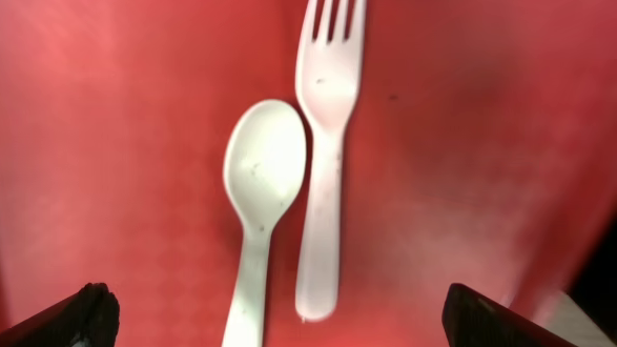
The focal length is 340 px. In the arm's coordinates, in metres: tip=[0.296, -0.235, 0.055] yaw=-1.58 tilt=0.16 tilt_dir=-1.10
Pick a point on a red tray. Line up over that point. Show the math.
Red tray: pixel (106, 82)
Spot straight below the gripper: (260, 209)
Gap right in the image ≈ -0.056 m
Gap up in the image ≈ 0.053 m
Image right, in the arm's axes = (cos(yaw), sin(yaw)) = (cos(-1.58), sin(-1.58)) = (-0.009, -1.000)
Image up, in the arm's axes = (-sin(yaw), cos(yaw)) = (1.000, -0.009)
Move = gap right * image right + gap up * image up = -0.056 * (-0.009, -1.000) + 0.053 * (1.000, -0.009) = (0.054, 0.056) m
New position = tip + move = (0.296, -0.235) + (0.054, 0.056) = (0.350, -0.179) m
Length of the move = sqrt(0.054^2 + 0.056^2) = 0.078 m
Lined up already (within 0.02 m)? 0.078 >= 0.02, so no
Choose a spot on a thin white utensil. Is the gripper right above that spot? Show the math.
Thin white utensil: pixel (328, 58)
Spot straight below the gripper: (260, 209)
Gap right in the image ≈ 0.027 m
Gap up in the image ≈ 0.062 m
Image right, in the arm's axes = (cos(yaw), sin(yaw)) = (cos(-1.58), sin(-1.58)) = (-0.009, -1.000)
Image up, in the arm's axes = (-sin(yaw), cos(yaw)) = (1.000, -0.009)
Move = gap right * image right + gap up * image up = 0.027 * (-0.009, -1.000) + 0.062 * (1.000, -0.009) = (0.062, -0.028) m
New position = tip + move = (0.296, -0.235) + (0.062, -0.028) = (0.358, -0.263) m
Length of the move = sqrt(0.062^2 + (-0.028)^2) = 0.068 m
Lined up (within 0.02 m)? 0.068 >= 0.02, so no
